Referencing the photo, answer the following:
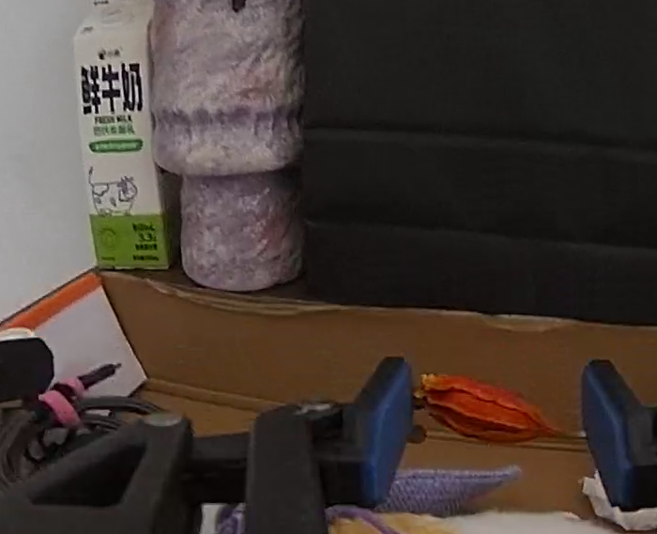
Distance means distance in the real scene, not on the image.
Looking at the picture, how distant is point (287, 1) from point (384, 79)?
0.100 meters

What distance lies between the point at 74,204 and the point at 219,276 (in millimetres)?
291

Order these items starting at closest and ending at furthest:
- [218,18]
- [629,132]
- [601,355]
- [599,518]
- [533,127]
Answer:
[599,518]
[601,355]
[629,132]
[533,127]
[218,18]

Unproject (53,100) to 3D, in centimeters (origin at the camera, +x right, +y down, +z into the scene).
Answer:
(-30.6, -17.0, 70.6)

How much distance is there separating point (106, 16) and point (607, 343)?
46.3 centimetres

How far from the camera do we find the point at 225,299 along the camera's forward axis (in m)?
0.363

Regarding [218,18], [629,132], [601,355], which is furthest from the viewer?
[218,18]

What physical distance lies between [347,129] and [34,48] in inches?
17.46

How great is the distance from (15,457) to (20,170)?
0.568m

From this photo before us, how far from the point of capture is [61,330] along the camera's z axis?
0.354 meters

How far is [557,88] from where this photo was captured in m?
0.390

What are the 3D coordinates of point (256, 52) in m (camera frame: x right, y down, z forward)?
(-0.054, -0.147, 0.470)

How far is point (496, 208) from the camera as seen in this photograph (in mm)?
432

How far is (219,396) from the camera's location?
384 mm

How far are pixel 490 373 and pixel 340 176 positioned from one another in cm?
19.6

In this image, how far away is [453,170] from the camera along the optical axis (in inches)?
17.14

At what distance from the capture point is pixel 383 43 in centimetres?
43.0

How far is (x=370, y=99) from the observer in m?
0.444

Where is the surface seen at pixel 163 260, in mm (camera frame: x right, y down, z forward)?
(-142, -4, 590)

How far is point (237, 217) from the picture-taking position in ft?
1.715

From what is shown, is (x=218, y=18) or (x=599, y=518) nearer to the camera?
(x=599, y=518)

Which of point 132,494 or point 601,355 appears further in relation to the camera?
point 601,355

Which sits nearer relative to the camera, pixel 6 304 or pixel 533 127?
pixel 533 127
